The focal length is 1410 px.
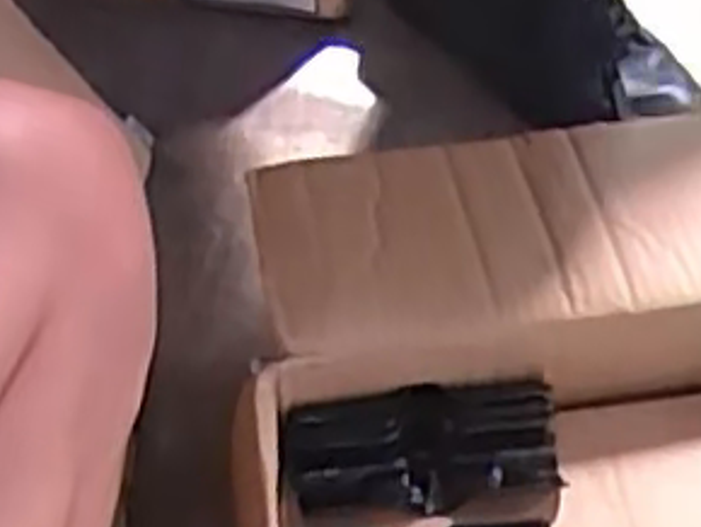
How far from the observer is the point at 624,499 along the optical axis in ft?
2.260

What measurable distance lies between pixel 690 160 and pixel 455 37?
0.956 feet

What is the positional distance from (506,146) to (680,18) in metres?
0.353

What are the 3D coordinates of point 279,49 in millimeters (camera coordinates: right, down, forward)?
(-52, -155, 1014)

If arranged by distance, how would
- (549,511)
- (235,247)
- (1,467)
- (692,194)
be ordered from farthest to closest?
(235,247), (692,194), (549,511), (1,467)

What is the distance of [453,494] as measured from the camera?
705mm

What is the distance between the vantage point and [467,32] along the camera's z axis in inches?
39.60

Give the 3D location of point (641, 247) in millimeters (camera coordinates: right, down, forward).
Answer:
(152, -8, 727)

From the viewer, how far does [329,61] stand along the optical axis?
3.282 feet

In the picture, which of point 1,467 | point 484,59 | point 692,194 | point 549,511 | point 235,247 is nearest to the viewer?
point 1,467

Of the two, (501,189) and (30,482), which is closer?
(30,482)

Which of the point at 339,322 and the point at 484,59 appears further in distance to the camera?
the point at 484,59

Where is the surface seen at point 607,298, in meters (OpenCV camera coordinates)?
(0.131, 0.018, 0.712)

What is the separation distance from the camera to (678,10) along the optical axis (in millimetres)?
1054

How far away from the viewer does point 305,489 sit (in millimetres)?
686

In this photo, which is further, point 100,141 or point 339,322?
point 339,322

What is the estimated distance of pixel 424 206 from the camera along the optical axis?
29.24 inches

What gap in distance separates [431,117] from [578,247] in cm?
30.5

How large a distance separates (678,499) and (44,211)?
362 millimetres

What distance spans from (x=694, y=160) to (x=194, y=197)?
323mm

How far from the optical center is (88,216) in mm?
484

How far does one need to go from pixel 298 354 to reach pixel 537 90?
1.290ft

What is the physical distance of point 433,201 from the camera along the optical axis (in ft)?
2.445
